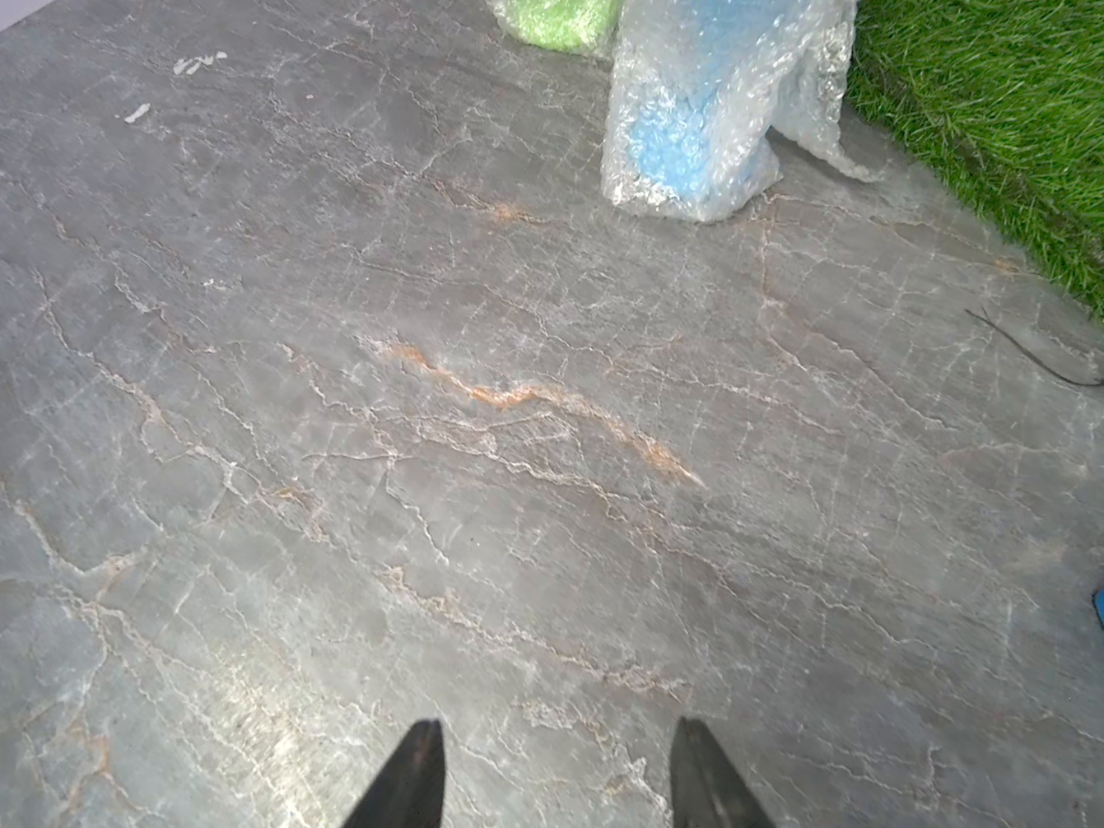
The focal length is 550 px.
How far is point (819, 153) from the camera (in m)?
0.316
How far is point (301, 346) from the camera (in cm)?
30.0
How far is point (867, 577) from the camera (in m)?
0.240
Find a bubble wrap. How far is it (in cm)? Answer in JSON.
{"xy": [737, 39], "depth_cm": 23.7}
